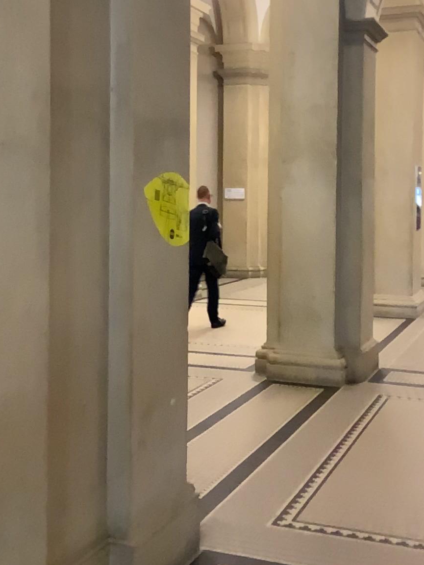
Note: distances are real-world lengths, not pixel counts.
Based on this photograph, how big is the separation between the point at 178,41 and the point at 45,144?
3.36 feet

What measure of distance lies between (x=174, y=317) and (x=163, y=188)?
1.91 ft

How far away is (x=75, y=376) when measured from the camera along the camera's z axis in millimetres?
3009

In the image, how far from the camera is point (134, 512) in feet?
10.7

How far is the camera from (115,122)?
3.09m

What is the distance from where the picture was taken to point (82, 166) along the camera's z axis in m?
2.93

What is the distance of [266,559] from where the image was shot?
362 centimetres

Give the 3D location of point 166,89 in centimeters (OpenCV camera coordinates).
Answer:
(-20, -83, 333)

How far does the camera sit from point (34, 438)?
2626mm

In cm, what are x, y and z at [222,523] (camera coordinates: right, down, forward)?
(5, 119, 401)

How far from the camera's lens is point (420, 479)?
14.8 feet

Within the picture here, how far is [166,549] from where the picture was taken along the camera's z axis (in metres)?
3.49

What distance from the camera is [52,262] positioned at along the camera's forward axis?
9.03ft

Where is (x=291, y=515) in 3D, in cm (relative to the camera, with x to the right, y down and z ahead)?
(41, 118, 409)
